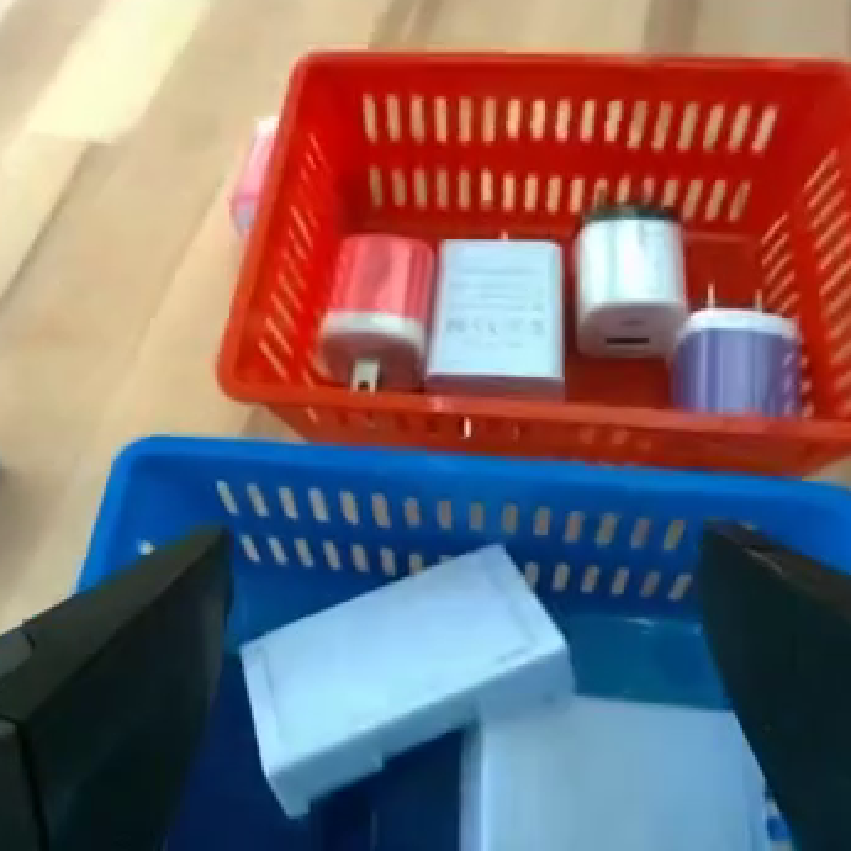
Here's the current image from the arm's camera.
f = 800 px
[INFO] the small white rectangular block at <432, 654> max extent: 60 mm
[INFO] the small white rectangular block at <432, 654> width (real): 31 mm
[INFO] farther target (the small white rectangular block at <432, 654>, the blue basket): the blue basket
